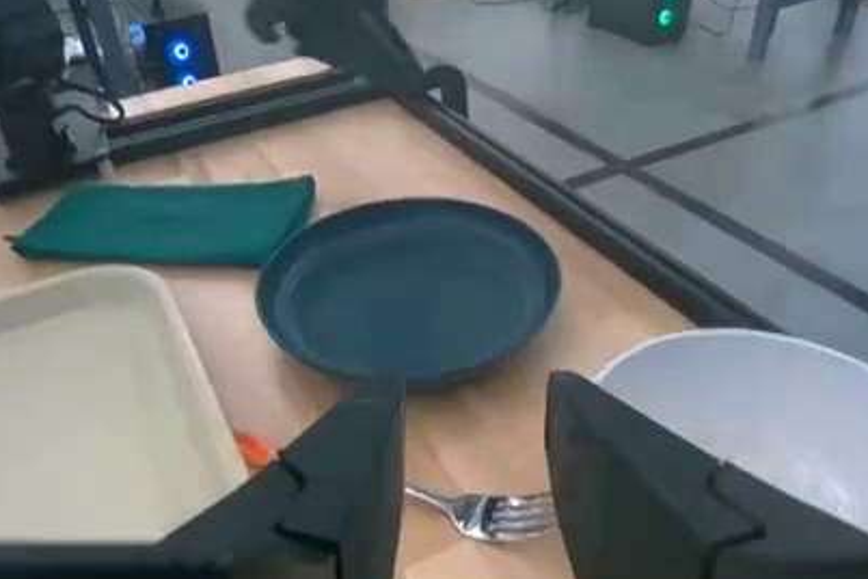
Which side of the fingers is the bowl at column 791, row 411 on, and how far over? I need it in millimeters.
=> right 169mm
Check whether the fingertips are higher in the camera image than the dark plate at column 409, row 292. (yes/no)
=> no
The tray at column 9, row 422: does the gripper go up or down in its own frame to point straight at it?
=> down
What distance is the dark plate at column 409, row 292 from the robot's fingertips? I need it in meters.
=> roughly 0.390m
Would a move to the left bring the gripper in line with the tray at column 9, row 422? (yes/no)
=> yes
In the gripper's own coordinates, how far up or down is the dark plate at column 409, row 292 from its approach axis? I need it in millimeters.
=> down 110mm
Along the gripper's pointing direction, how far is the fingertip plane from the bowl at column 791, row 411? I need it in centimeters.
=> roughly 19.2cm
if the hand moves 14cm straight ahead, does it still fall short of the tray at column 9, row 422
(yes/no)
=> yes
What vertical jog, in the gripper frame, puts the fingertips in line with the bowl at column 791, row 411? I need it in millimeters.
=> down 105mm
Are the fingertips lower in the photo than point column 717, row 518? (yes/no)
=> no
